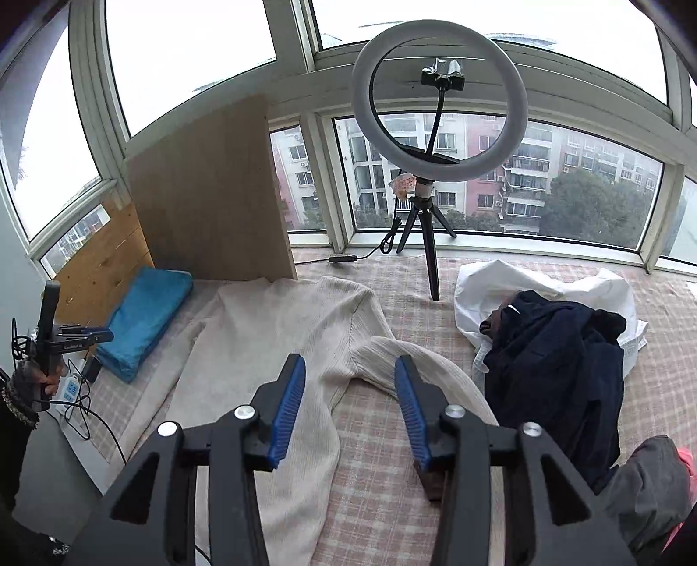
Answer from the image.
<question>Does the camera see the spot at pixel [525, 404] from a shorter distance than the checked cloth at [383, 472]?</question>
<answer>Yes</answer>
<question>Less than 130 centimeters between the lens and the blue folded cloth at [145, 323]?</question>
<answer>Yes</answer>
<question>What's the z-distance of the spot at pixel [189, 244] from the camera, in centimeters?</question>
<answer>62.4 centimeters</answer>
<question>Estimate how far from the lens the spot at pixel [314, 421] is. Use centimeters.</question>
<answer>35.6 centimeters</answer>
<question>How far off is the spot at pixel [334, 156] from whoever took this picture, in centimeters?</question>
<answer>53.9 centimeters</answer>
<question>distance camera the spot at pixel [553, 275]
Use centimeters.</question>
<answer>49.0 centimeters</answer>
